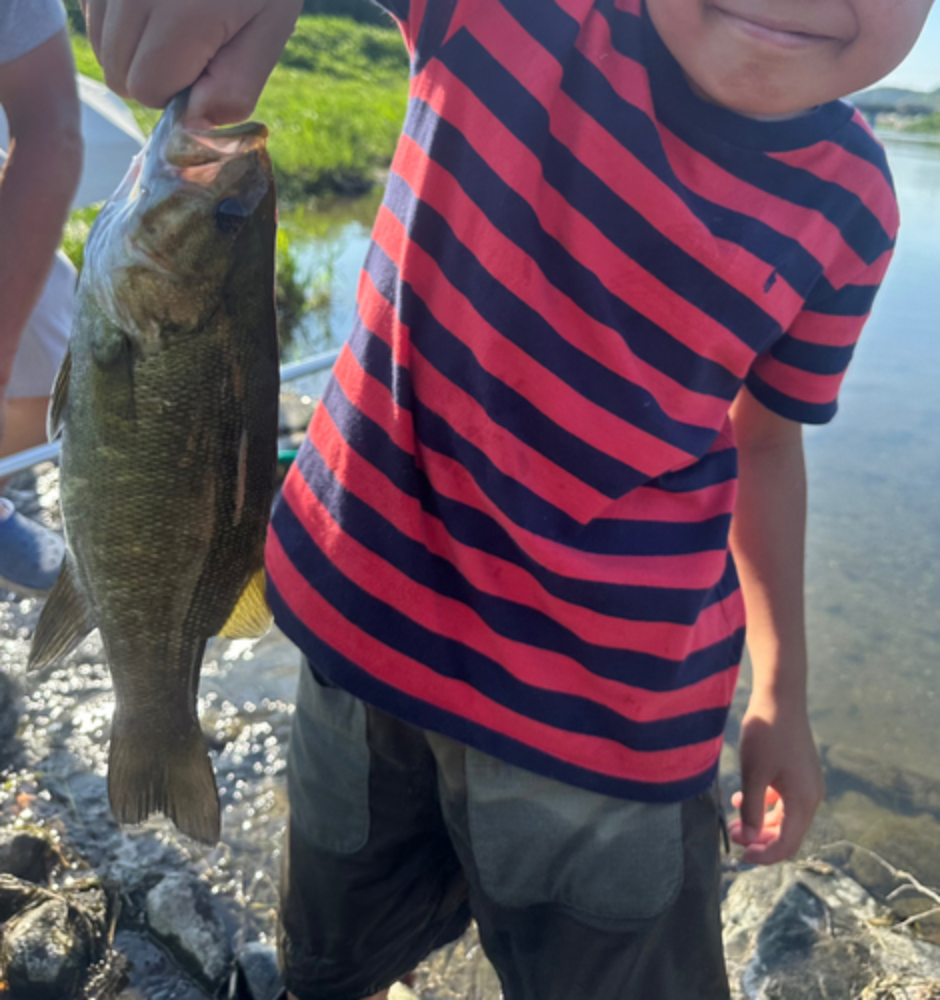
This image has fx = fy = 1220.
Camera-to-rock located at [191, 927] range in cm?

123.7

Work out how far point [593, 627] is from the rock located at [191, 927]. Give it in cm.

64.2

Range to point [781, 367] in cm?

93.6

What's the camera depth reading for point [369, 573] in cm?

85.8

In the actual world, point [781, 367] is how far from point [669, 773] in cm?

32.0

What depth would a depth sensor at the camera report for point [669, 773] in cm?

84.7

